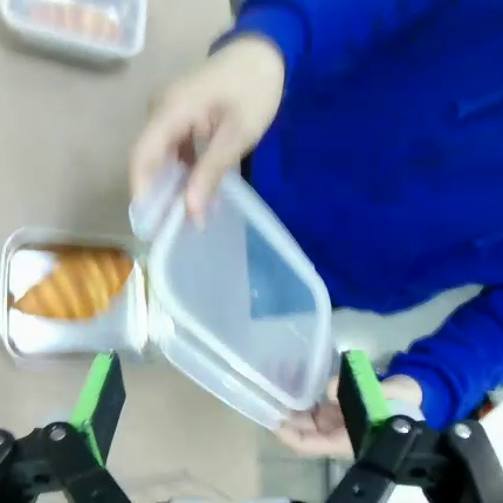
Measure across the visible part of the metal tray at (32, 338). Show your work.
True span: about 14.3 cm
Edge pixels: (73, 233), (73, 358)
Span in the image = 358 - 233 = 125 px
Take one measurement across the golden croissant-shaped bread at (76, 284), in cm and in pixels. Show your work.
True span: about 7.4 cm
Edge pixels: (52, 268), (108, 307)
Span in the image = sqrt((108 - 52)^2 + (307 - 268)^2) = 68 px
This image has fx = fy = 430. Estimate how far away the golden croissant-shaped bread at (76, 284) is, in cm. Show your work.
Depth = focal length * true span / span in the image = 430 * 7.4 / 68 = 46.8 cm
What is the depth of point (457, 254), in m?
0.42
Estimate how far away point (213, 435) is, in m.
0.52
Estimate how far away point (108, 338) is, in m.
0.47
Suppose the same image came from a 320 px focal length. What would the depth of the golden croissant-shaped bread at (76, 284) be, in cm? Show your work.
Depth = focal length * true span / span in the image = 320 * 7.4 / 68 = 34.8 cm
